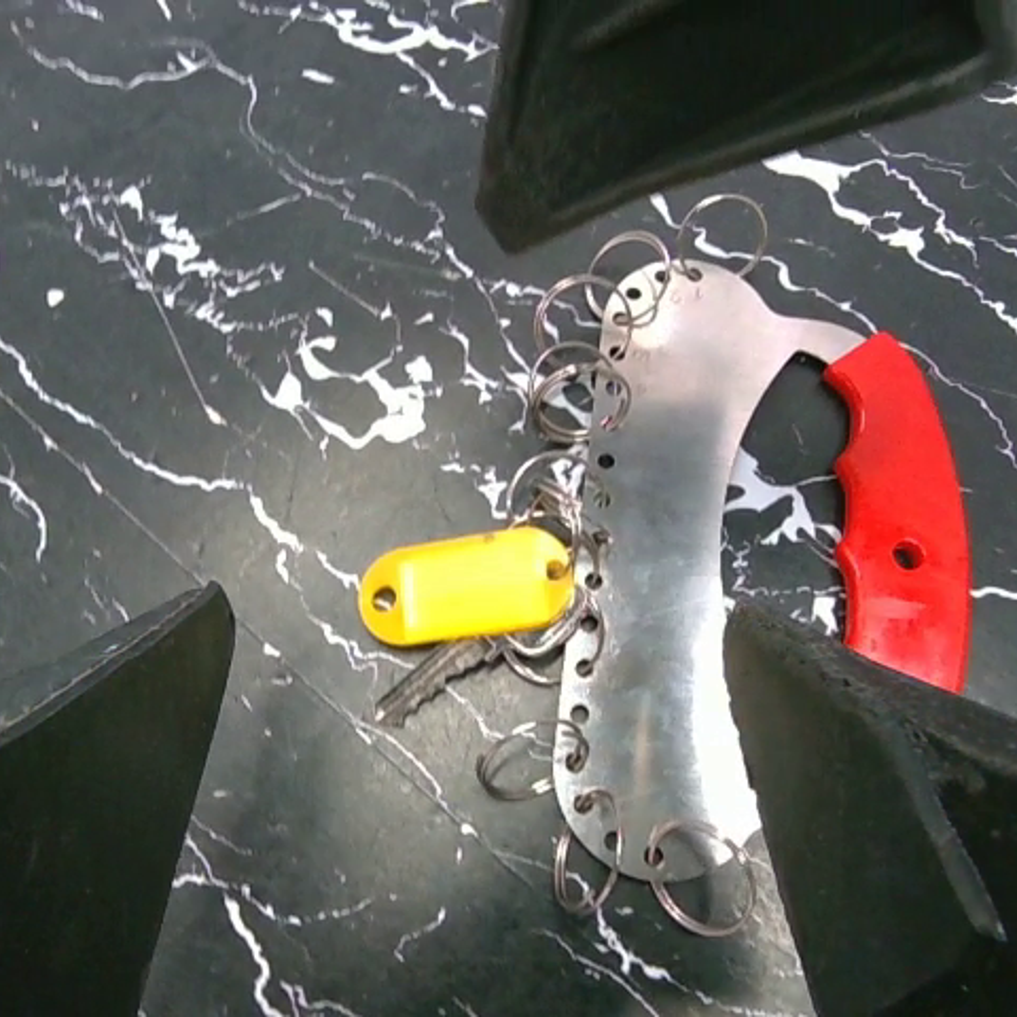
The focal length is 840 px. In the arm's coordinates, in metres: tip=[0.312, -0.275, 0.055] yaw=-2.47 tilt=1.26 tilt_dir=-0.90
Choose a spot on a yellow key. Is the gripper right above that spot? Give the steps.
Yellow key: pixel (467, 583)
Spot straight below the gripper: (477, 663)
Gap right in the picture ≈ -0.002 m
Gap up in the picture ≈ 0.015 m
Picture right, in the arm's axes = (cos(yaw), sin(yaw)) = (cos(-2.47), sin(-2.47)) = (-0.783, -0.622)
Picture up, in the arm's axes = (-sin(yaw), cos(yaw)) = (0.622, -0.783)
Move = gap right × picture right + gap up × picture up = -0.002 × (-0.783, -0.622) + 0.015 × (0.622, -0.783) = (0.011, -0.011) m
Target = tip + move = (0.312, -0.275) + (0.011, -0.011) = (0.323, -0.286) m
Distance to move = √(0.011² + (-0.011)²) = 0.016 m
Lined up (within 0.02 m)? 0.016 < 0.02, so yes
